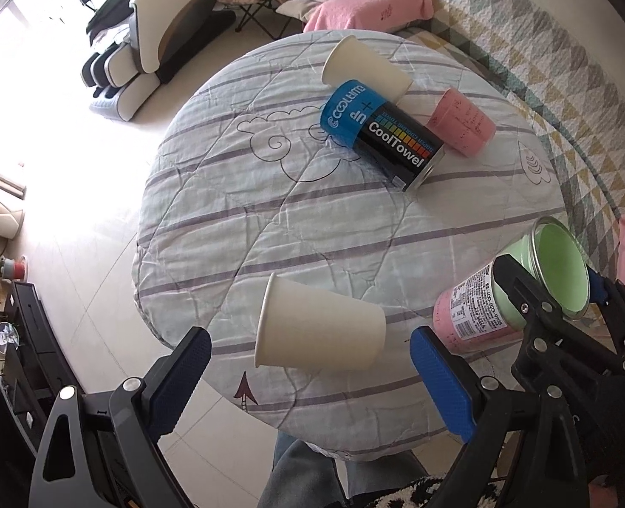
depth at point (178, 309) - 22.9cm.
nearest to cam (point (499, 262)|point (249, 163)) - Point (499, 262).
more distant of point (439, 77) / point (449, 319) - Point (439, 77).
